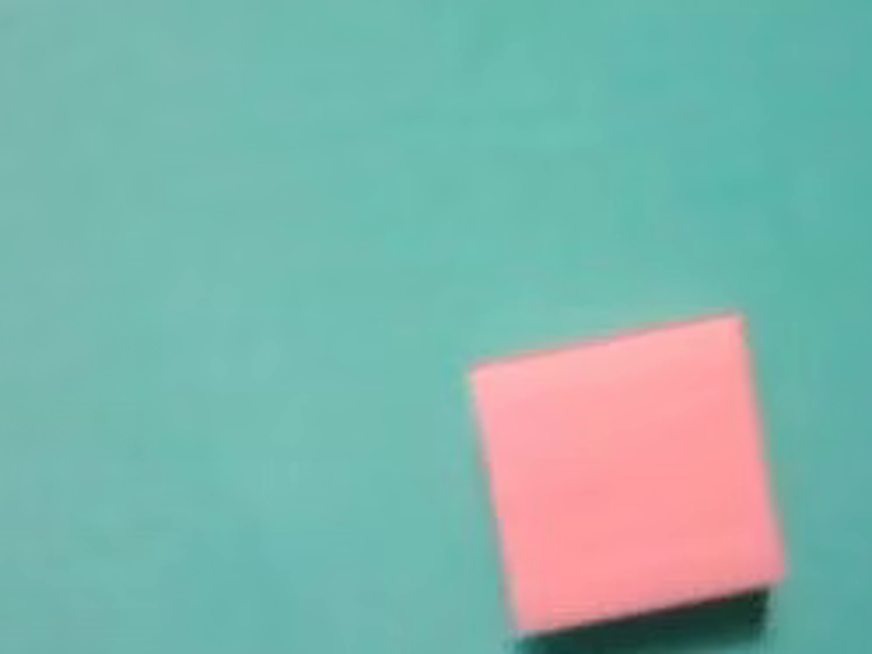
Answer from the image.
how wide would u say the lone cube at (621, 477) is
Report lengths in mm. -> 30 mm
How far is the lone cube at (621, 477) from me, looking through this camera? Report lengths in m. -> 0.185 m
